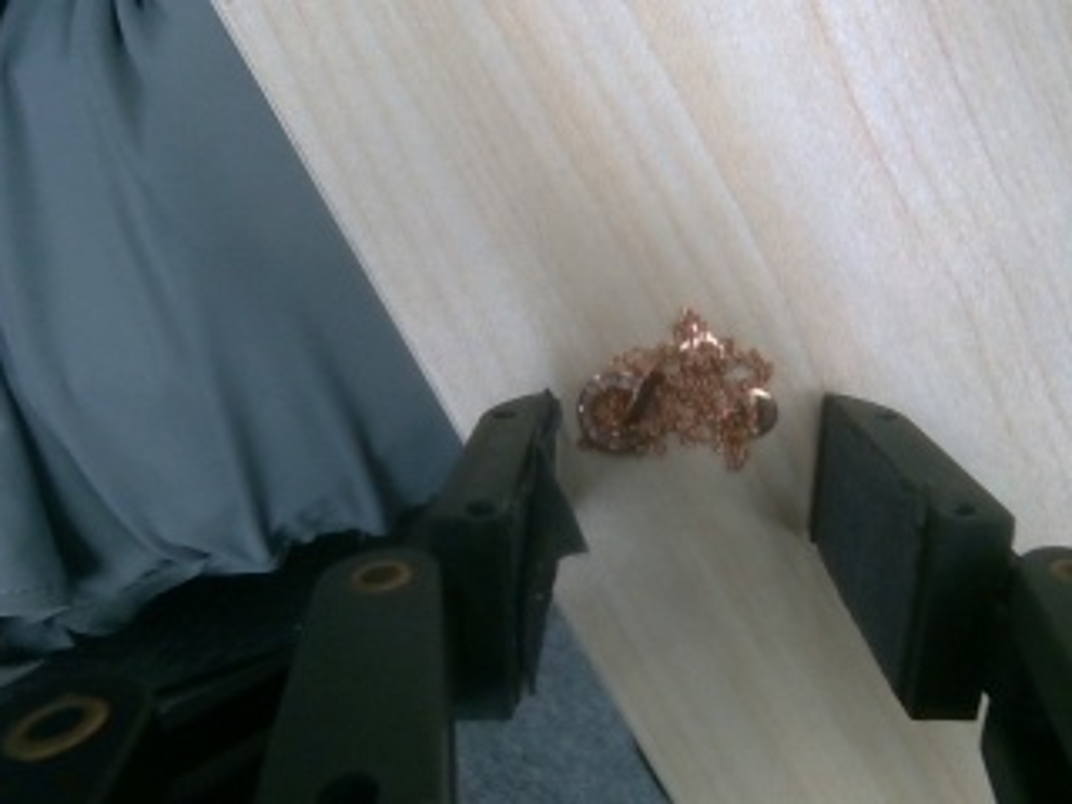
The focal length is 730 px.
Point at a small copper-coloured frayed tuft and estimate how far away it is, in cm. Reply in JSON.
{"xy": [681, 386], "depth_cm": 10.8}
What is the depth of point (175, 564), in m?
0.207
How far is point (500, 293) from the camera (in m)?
0.107
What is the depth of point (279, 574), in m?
0.276
